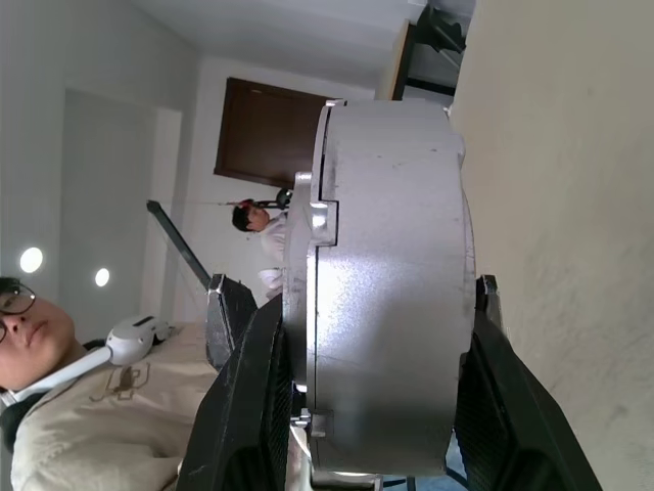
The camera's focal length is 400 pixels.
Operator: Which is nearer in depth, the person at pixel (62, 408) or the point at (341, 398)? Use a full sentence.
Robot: The nearer to the camera, of the person at pixel (62, 408) and the point at (341, 398), is the point at (341, 398).
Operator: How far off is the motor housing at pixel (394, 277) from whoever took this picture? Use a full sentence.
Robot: From where the picture was taken, the motor housing at pixel (394, 277) is about 69 millimeters away.
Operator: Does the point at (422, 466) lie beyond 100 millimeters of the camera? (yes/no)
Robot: no
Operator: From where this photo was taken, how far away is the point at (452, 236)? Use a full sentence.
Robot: Along the camera's viewing axis, the point at (452, 236) is 71 millimeters out.
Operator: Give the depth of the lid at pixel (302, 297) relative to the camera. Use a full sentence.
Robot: The distance between the lens and the lid at pixel (302, 297) is 78 millimeters.
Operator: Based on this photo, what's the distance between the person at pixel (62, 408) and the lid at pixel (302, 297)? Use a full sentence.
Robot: Measured in 3D, the distance from the person at pixel (62, 408) to the lid at pixel (302, 297) is 683 millimeters.
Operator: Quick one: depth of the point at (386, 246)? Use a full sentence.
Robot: Relative to the camera, the point at (386, 246) sits at a depth of 70 millimeters.
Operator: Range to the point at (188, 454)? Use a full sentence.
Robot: The range from the camera to the point at (188, 454) is 61 millimeters.
